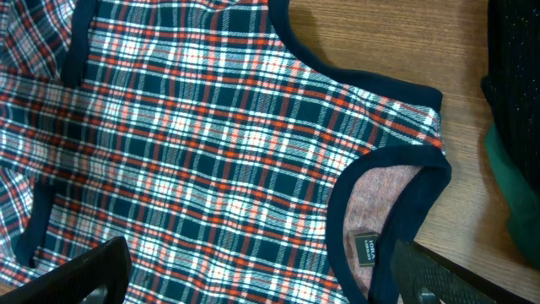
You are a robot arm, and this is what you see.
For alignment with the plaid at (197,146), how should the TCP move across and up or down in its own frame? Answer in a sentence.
To center the plaid at (197,146) on the tool axis, the gripper moves 76 mm to the left and 46 mm down.
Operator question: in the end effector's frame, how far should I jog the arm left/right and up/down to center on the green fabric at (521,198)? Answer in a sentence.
Go 214 mm to the right and 60 mm down.
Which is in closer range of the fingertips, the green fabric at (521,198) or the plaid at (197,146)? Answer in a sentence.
The plaid is the closer one.
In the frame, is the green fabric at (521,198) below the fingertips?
No.
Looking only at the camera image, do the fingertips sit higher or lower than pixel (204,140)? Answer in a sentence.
In the camera image, the fingertips appear lower than pixel (204,140).
